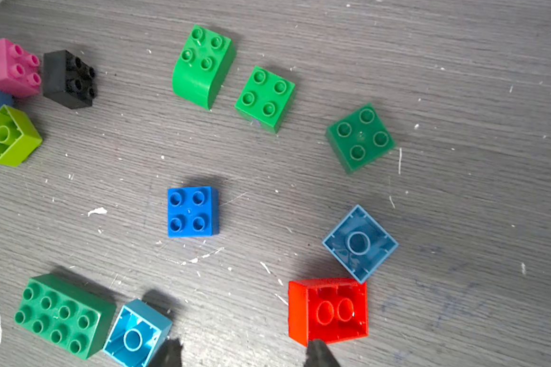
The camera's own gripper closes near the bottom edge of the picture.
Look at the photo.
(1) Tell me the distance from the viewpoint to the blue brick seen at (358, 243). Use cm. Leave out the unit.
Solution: 19.3
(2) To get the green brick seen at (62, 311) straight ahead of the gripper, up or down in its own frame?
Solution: down
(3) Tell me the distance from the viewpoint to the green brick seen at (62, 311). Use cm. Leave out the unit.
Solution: 22.5
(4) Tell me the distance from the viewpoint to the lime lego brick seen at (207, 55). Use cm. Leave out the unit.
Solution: 22.6
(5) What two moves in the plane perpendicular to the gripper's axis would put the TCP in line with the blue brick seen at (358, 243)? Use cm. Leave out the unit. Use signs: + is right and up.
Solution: [+6.5, -3.4]
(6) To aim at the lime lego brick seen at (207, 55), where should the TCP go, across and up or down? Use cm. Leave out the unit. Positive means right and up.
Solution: [-3.2, +5.7]
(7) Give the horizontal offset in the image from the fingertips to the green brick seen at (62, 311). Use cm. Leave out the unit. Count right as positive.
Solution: -13.3
